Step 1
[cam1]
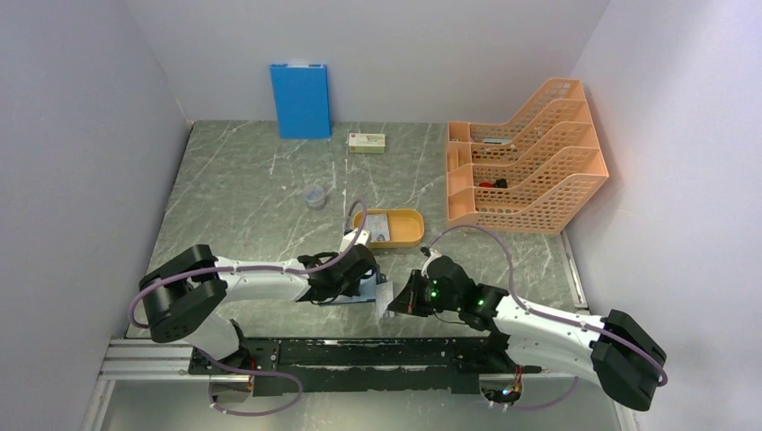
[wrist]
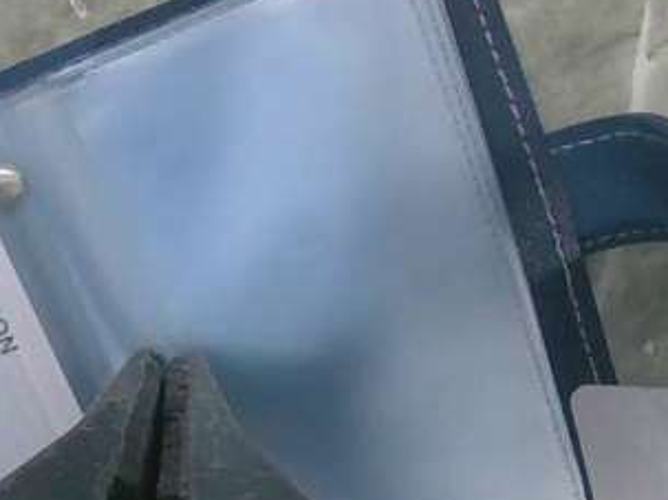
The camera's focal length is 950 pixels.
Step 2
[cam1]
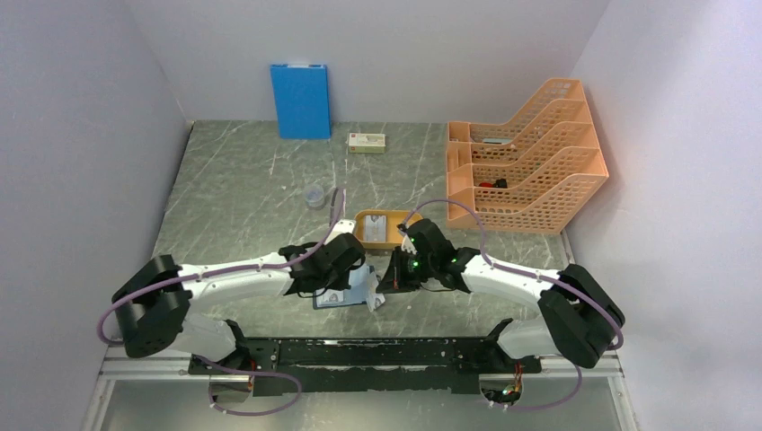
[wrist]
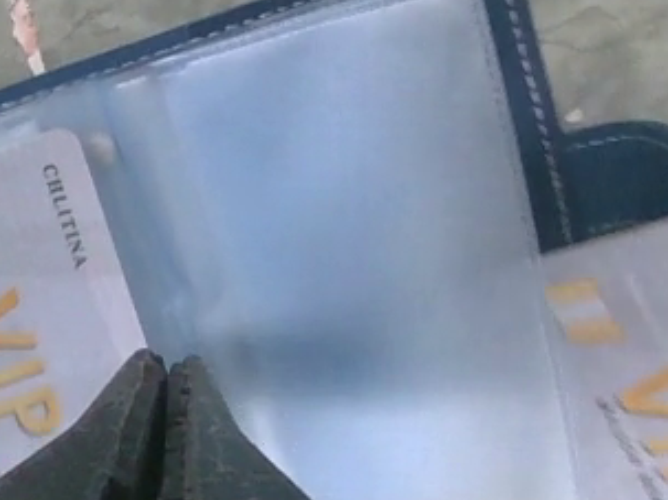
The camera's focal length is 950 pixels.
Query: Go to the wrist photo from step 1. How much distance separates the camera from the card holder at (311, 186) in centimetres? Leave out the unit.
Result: 14.8
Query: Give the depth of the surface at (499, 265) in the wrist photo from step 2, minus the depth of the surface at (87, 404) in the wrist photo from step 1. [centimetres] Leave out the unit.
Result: 3.2
